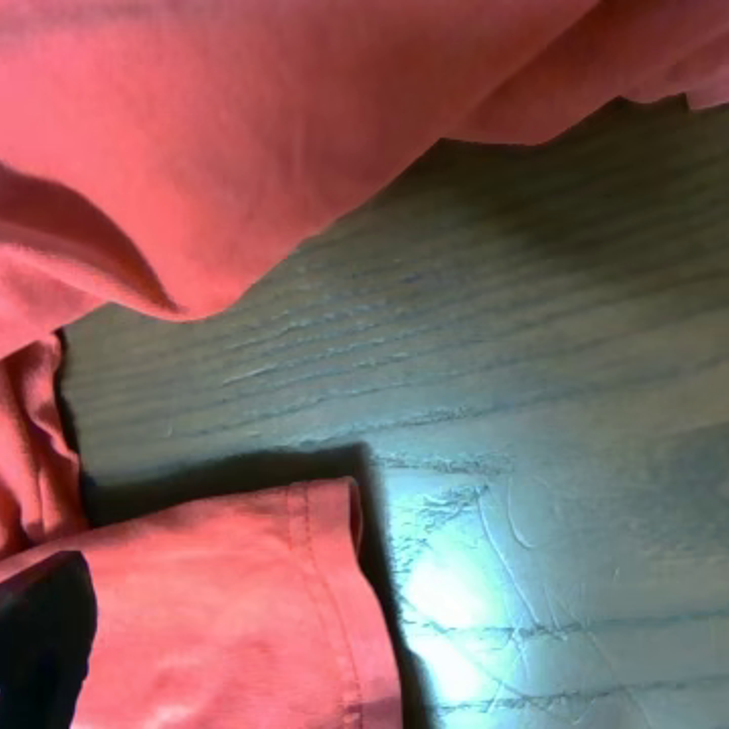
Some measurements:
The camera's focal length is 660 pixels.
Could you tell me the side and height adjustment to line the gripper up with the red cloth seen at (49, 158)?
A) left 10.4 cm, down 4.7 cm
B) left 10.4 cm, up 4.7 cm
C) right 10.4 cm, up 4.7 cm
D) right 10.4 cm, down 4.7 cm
B
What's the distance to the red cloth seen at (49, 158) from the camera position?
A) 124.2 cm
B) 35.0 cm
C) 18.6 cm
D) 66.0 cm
C
